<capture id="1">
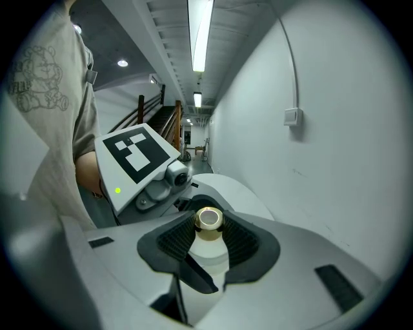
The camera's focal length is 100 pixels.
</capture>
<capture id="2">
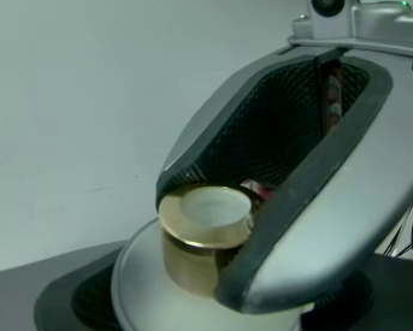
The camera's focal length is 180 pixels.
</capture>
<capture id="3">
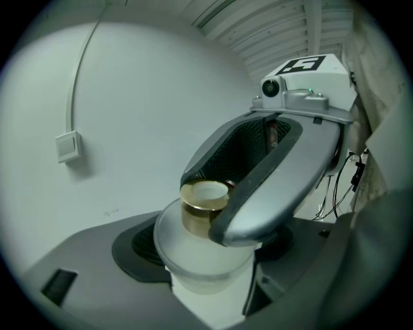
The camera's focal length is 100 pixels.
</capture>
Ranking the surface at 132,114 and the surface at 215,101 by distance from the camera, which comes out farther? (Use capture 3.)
surface at 215,101
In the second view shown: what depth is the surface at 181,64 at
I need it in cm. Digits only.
51.5
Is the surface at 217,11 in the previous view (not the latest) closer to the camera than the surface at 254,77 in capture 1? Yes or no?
Yes.
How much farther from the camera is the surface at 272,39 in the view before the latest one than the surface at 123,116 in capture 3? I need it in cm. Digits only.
52.5
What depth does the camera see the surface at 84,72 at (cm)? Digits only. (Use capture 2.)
35.2
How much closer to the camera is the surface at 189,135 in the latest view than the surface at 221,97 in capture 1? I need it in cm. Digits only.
165.3
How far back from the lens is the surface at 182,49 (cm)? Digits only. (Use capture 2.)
50.3
